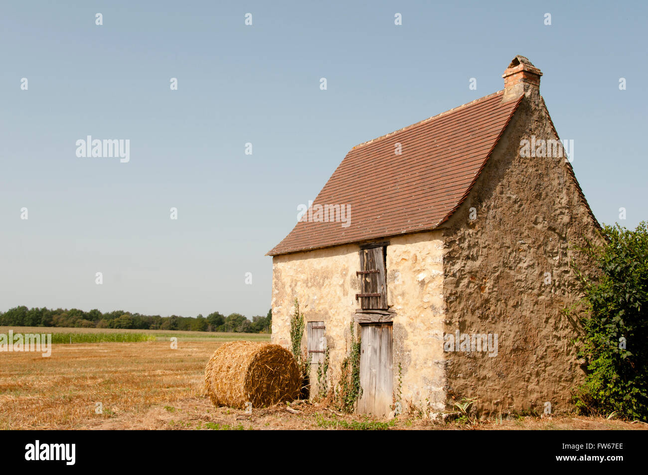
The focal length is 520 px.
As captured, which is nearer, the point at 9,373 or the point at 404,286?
the point at 404,286

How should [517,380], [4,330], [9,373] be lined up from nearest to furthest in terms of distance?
[517,380] < [9,373] < [4,330]

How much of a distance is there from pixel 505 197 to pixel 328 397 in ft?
20.7

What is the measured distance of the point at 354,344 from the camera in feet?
40.2

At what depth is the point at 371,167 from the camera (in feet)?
50.1

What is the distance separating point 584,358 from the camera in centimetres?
1162

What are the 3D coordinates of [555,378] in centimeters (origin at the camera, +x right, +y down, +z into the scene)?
(497, 304, 1111)

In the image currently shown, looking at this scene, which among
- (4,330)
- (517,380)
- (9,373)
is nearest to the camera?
(517,380)

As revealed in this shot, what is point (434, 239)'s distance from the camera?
1041 cm

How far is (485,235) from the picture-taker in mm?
10797

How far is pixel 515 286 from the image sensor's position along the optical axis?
1097cm

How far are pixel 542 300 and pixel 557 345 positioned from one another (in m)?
1.04

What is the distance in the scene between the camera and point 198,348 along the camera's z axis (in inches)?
1661

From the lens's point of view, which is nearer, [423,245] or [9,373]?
[423,245]

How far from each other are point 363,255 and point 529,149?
4524 millimetres

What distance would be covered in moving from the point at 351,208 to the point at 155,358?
20181 mm

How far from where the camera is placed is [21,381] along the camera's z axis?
17.9 meters

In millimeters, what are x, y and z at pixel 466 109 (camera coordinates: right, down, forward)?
(3672, -3294, 13273)

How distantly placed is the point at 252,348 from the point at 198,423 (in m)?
2.41

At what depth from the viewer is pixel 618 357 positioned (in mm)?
10969

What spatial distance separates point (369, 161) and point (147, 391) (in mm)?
9552
